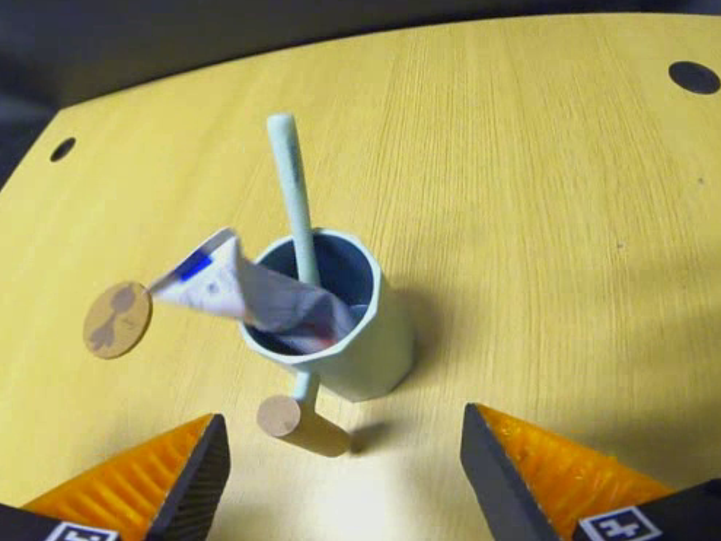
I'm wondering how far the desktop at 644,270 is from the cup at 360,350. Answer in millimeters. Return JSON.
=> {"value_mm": 203}
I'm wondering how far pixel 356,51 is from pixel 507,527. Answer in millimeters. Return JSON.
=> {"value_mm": 571}
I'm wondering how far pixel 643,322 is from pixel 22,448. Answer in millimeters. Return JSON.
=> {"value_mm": 545}
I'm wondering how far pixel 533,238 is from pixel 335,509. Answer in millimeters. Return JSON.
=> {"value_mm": 245}
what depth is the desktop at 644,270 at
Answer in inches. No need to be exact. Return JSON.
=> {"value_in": 11}
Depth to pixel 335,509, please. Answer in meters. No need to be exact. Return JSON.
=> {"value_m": 0.26}
